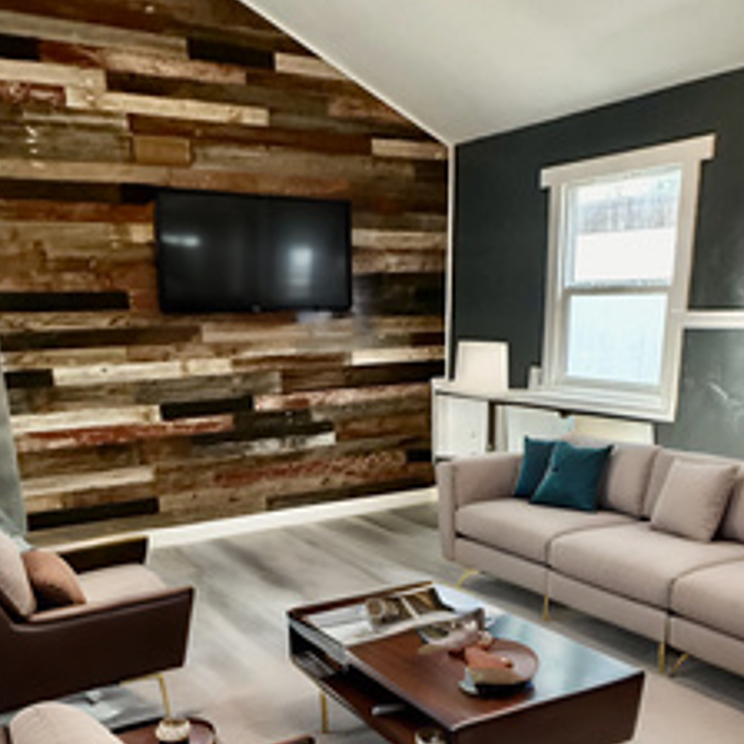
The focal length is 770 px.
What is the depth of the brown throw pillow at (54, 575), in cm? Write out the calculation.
Edge pixels: (44, 549), (64, 608)
Physical size ≈ 23.9 cm
Apparent size = √((64 - 44)² + (608 - 549)²) = 62 px
Distance from the camera = focal length × physical size / apparent size = 770 × 23.9 / 62 = 296.8 cm
